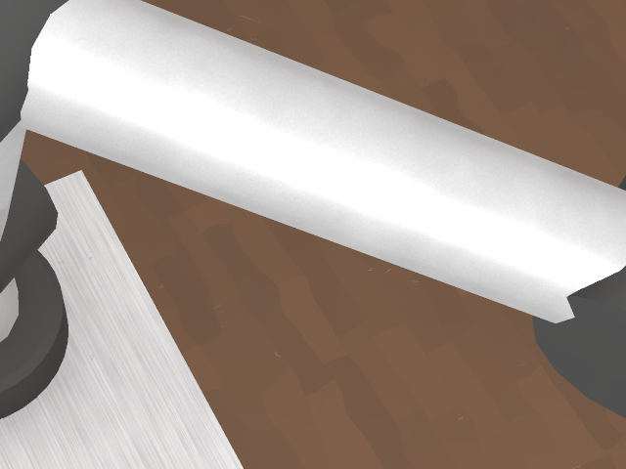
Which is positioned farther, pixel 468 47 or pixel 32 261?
pixel 468 47

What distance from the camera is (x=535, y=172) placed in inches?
27.11

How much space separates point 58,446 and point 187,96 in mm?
314

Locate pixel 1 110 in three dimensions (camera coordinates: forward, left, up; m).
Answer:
(0.629, 0.111, 0.044)

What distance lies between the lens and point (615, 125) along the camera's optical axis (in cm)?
195.2

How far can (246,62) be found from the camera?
25.92 inches

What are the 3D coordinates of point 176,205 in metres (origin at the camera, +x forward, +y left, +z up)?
(1.890, 0.147, 0.031)

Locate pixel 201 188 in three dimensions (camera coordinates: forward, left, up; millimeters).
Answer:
(671, 42, 18)

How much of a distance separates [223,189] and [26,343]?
0.26 meters

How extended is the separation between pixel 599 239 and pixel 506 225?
39mm

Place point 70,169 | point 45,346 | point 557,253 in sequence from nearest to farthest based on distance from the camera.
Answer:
point 557,253 → point 45,346 → point 70,169

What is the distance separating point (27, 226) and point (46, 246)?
128 mm

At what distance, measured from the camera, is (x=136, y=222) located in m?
1.88

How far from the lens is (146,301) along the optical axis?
3.110 feet

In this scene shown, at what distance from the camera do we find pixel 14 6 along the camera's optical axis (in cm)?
62.4

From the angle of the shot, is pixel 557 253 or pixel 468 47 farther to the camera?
pixel 468 47

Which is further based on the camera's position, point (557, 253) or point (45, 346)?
point (45, 346)

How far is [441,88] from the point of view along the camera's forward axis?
1977 mm

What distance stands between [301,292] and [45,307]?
938 millimetres

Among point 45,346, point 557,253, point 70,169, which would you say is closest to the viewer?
point 557,253

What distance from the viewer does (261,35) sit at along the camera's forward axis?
201.5 cm

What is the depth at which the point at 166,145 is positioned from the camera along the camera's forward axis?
652 millimetres

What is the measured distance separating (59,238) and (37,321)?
0.262ft
